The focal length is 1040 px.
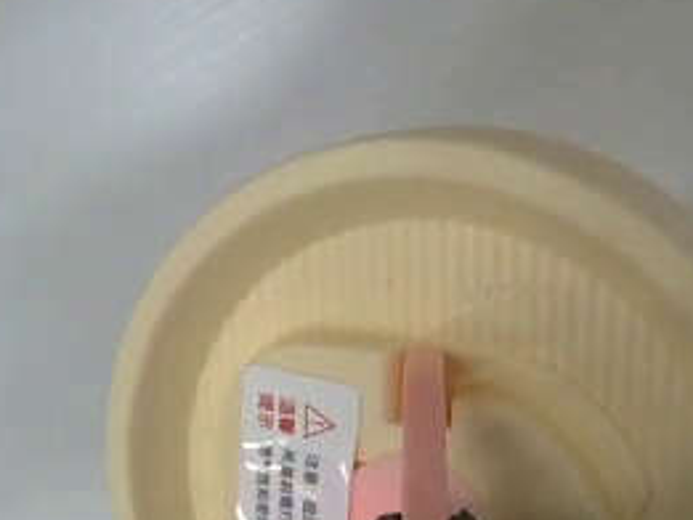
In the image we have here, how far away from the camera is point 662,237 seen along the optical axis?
13.0 cm

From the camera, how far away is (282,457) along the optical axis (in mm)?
156

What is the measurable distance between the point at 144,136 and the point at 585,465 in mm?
245

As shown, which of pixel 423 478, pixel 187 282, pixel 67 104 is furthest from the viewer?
pixel 67 104

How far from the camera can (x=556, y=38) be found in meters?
0.305

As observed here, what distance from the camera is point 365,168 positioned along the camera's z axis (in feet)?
0.473

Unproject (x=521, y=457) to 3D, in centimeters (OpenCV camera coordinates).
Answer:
(2.5, 2.8, 14.3)

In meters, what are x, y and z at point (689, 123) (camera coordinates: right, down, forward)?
(0.096, -0.038, 0.290)

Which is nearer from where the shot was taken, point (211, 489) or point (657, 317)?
point (657, 317)

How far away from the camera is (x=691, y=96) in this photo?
29.0cm

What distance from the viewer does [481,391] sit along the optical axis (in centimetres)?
14.5

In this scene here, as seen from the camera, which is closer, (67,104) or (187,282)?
(187,282)

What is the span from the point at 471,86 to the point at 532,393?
0.185 m

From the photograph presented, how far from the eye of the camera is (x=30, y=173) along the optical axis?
1.212 feet

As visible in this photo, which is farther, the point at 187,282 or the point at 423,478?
the point at 187,282

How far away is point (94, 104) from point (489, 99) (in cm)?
13.5

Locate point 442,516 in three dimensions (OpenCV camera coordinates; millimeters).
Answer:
(12, 32, 128)

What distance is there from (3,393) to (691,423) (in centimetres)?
28.7

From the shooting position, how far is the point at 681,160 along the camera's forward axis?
0.289 metres

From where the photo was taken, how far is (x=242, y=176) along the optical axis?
340 millimetres

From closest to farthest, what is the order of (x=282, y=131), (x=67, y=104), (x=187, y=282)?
(x=187, y=282), (x=282, y=131), (x=67, y=104)

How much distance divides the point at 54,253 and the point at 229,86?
0.084 meters
